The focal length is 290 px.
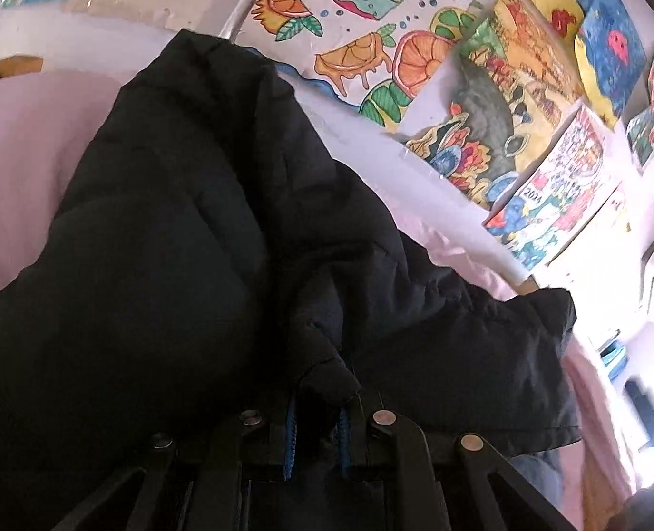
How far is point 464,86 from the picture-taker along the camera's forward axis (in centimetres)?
34.5

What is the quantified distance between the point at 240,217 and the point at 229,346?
62 mm

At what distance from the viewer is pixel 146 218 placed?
94 millimetres

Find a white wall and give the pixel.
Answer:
(360, 122)

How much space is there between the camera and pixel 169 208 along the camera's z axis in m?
0.10

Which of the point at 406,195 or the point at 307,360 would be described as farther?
the point at 406,195

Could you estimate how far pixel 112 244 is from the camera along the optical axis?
0.269 feet

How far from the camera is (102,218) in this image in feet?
0.27

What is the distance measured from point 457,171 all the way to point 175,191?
463mm

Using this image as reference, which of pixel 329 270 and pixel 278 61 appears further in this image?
pixel 278 61

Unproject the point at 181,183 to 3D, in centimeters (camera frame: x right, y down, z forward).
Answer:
(-6.3, -3.7, 11.2)

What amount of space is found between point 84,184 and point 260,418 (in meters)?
0.11

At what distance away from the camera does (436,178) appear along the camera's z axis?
454 mm

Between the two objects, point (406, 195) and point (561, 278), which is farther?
point (561, 278)

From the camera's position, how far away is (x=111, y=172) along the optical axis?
92 millimetres

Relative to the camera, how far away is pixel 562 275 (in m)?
0.66

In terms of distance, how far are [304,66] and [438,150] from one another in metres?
0.24

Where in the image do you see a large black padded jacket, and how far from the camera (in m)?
(180, 260), 0.100 m

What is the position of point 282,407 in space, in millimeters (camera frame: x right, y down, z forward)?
(-14, 45, 83)
